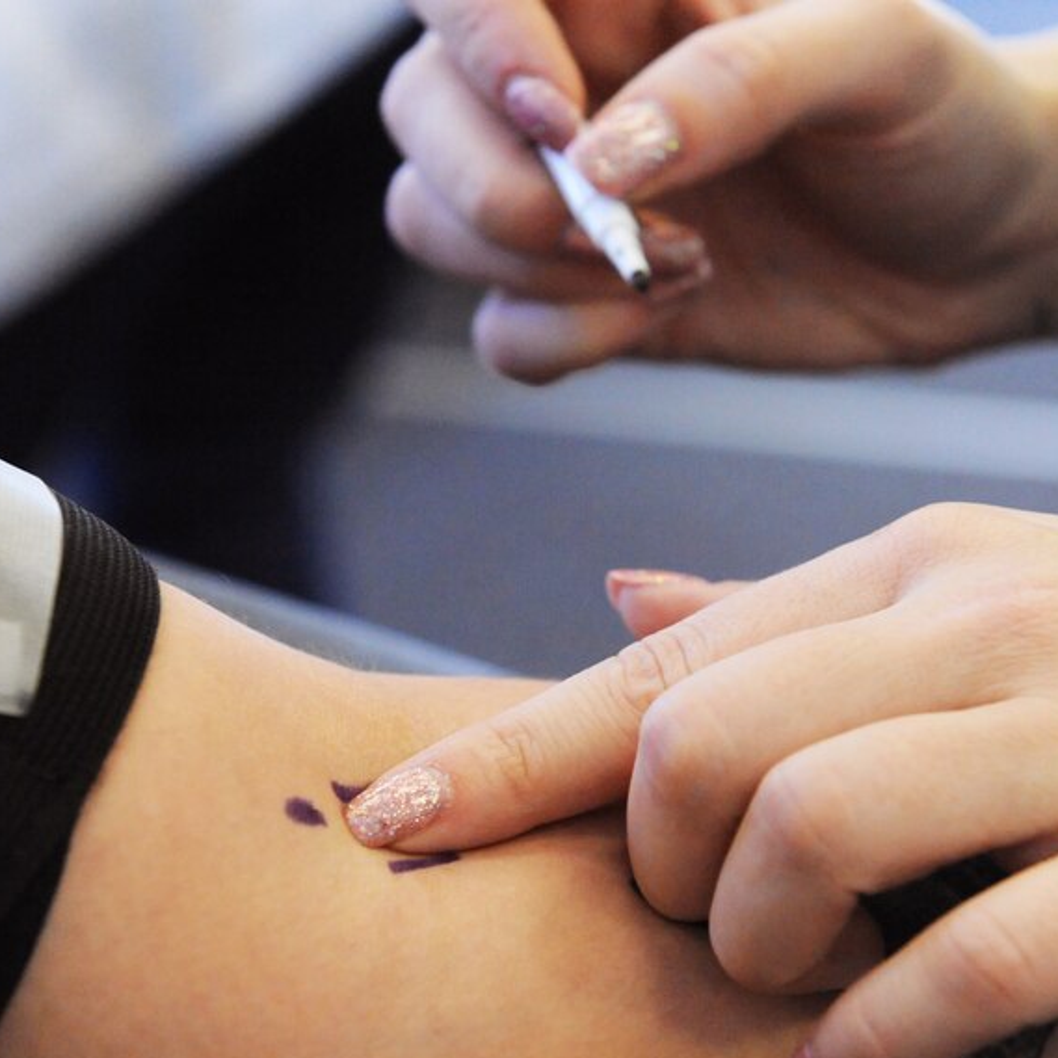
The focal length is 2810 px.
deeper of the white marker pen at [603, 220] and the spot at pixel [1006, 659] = white marker pen at [603, 220]
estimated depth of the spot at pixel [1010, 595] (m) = 0.32
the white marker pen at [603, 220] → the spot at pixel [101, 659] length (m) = 0.15
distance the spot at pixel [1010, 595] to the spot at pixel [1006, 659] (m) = 0.01
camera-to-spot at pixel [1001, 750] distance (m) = 0.31
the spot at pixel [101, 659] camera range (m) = 0.31
